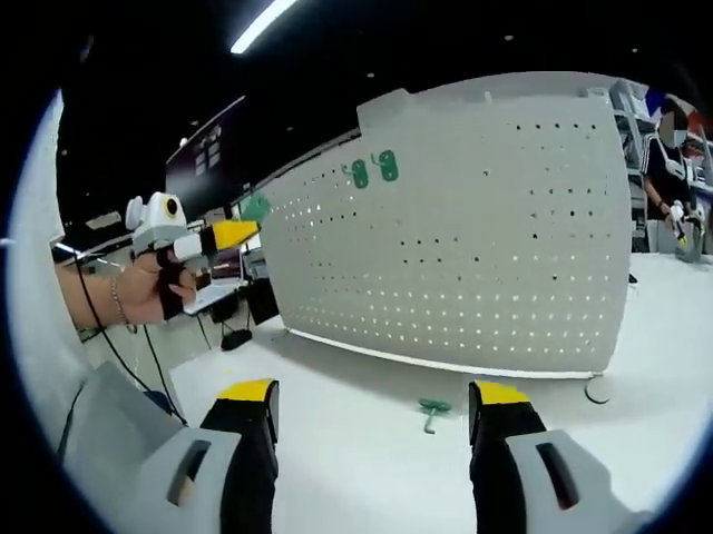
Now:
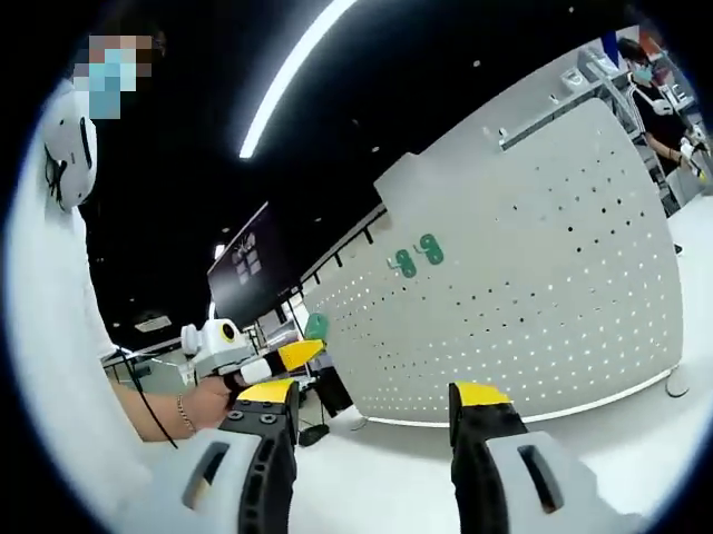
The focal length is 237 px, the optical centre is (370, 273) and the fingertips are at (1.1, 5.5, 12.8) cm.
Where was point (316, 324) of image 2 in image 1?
[256, 205]
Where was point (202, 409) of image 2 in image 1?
[133, 290]
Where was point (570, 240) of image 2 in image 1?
[529, 224]
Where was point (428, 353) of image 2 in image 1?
[362, 282]
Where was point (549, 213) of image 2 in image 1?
[517, 188]
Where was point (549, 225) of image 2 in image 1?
[512, 194]
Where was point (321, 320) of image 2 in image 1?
[261, 202]
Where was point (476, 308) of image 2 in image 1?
[418, 253]
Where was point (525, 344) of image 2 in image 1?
[457, 302]
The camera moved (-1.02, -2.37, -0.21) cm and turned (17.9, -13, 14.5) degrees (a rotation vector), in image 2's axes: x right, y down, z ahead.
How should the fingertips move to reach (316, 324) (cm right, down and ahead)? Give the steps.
In image 1: (256, 205)
Lens distortion: too large to triangulate
Depth ≈ 25.0 cm
Right of the camera ≈ -5.9 cm
Down from the camera ≈ 5.5 cm
From the fingertips = (right, down, depth) − fingertips = (-5.9, 5.5, 25.0) − (1.1, 5.5, 12.8) = (-7.0, 0.0, 12.2) cm
Between the fingers? no
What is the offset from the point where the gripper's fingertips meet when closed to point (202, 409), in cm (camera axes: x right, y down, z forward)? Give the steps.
In image 1: (133, 290)
Lens distortion: too large to triangulate
Depth ≈ 19.1 cm
Right of the camera ≈ -19.9 cm
Down from the camera ≈ 16.2 cm
From the fingertips = (right, down, depth) − fingertips = (-19.9, 16.2, 19.1) − (1.1, 5.5, 12.8) = (-21.0, 10.7, 6.3) cm
Between the fingers? no
